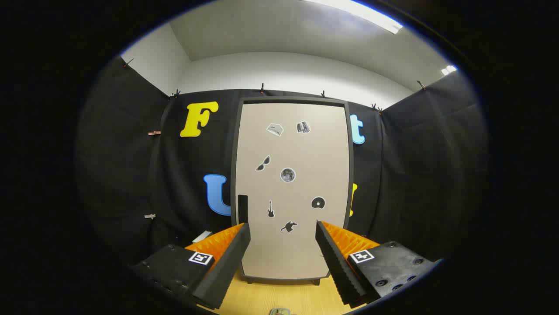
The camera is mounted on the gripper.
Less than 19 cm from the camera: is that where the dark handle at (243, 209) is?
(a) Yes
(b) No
b

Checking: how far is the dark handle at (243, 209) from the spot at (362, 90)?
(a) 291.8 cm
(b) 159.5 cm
b

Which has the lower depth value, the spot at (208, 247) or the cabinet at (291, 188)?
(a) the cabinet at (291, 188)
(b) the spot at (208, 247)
b

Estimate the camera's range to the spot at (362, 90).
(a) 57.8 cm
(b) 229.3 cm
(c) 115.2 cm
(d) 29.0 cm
c

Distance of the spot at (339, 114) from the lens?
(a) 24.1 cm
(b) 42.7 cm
b

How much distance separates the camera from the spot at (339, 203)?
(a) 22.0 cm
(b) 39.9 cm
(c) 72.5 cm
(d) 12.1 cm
b

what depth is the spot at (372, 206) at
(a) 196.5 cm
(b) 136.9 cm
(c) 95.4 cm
c

